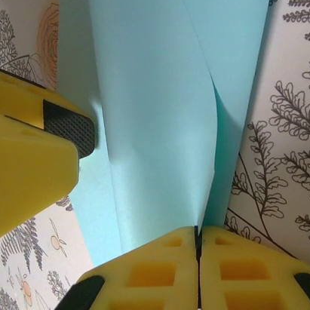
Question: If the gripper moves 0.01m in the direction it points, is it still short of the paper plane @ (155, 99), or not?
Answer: Yes

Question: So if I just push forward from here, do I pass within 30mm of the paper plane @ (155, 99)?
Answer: No

